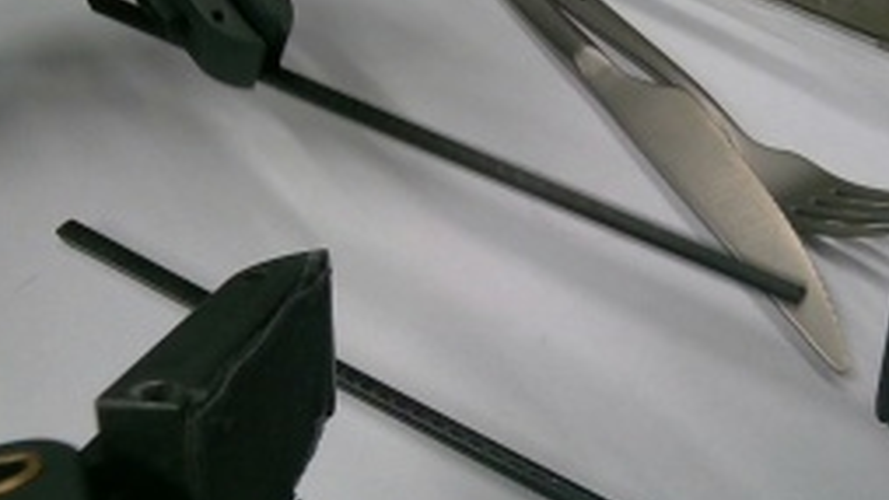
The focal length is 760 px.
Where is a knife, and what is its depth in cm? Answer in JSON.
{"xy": [659, 110], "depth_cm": 21.4}
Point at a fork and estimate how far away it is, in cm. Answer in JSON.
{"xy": [834, 208], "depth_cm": 18.1}
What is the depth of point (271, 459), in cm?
7.6
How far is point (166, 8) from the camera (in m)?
0.187
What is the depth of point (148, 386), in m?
0.064
